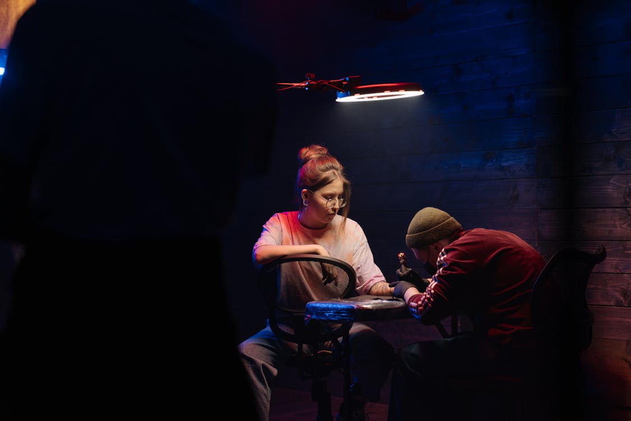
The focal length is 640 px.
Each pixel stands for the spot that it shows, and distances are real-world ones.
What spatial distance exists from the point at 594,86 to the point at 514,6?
26.6 inches

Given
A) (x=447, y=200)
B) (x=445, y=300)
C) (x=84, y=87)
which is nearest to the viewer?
(x=84, y=87)

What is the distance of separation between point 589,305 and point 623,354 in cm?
31

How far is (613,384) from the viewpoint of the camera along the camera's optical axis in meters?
3.52

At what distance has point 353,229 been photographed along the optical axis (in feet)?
11.6

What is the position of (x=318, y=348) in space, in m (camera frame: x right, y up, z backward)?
(0.01, -0.66, -3.07)

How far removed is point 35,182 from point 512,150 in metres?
3.43

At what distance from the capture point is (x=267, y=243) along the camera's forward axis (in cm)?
331

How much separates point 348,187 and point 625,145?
1.51 meters

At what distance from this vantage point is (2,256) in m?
2.66

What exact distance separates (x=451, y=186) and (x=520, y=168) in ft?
1.45

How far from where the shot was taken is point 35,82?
2.29 feet

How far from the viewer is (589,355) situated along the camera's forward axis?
142 inches

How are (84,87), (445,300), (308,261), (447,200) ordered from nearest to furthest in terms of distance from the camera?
(84,87) → (445,300) → (308,261) → (447,200)

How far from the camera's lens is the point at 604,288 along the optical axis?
11.6 feet

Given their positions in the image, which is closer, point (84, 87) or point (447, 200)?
point (84, 87)

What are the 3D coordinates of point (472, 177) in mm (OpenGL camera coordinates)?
(961, 204, -3922)

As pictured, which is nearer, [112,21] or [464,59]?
[112,21]

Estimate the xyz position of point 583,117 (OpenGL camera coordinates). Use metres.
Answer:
(1.49, 0.52, -3.56)

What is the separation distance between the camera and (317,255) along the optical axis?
9.45 ft

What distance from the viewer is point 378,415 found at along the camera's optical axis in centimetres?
396

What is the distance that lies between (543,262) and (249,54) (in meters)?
1.93

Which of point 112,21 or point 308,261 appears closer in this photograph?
point 112,21
